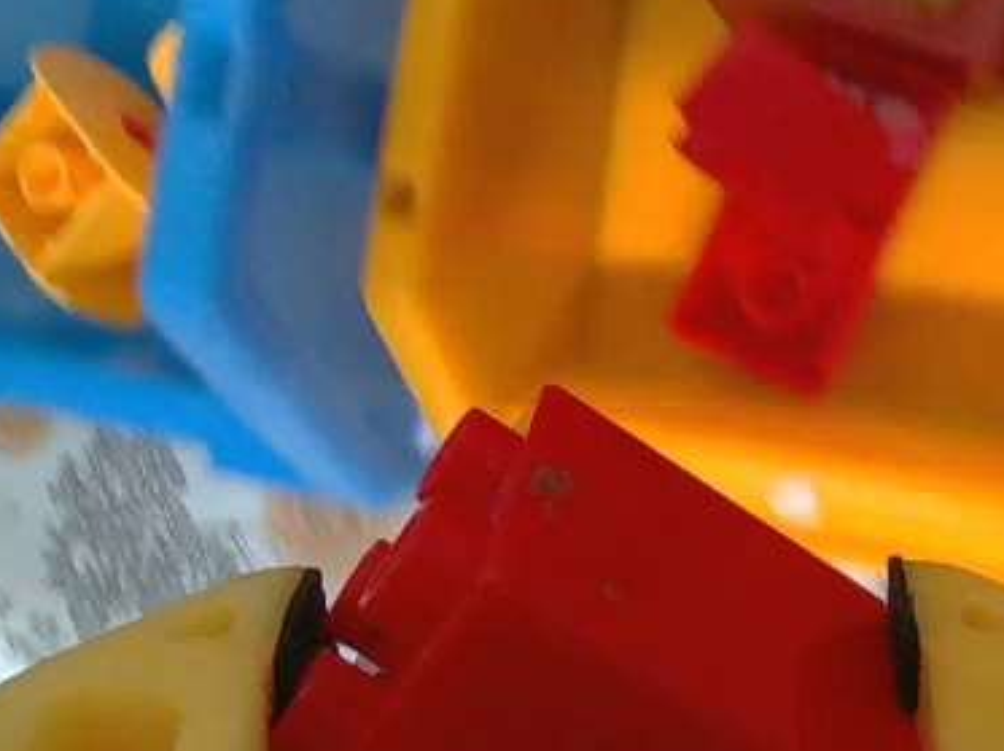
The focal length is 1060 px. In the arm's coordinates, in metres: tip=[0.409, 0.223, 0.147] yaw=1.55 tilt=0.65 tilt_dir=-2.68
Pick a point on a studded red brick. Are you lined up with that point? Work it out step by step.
Studded red brick: pixel (615, 744)
Going straight down, the gripper lands at: (594, 633)
Gap right in the picture ≈ 0.008 m
Gap up in the picture ≈ -0.003 m
Picture right, in the arm's axes = (cos(yaw), sin(yaw)) = (cos(1.55), sin(1.55)) = (0.021, 1.000)
Picture up, in the arm's axes = (-sin(yaw), cos(yaw)) = (-1.000, 0.021)
Move = gap right · picture right + gap up · picture up = 0.008 · (0.021, 1.000) + (-0.003) · (-1.000, 0.021) = (0.003, 0.008) m
Goal = tip + move = (0.409, 0.223) + (0.003, 0.008) = (0.412, 0.231) m
Length of the move = √(0.003² + 0.008²) = 0.009 m
Lined up (within 0.02 m)? 0.009 < 0.02, so yes
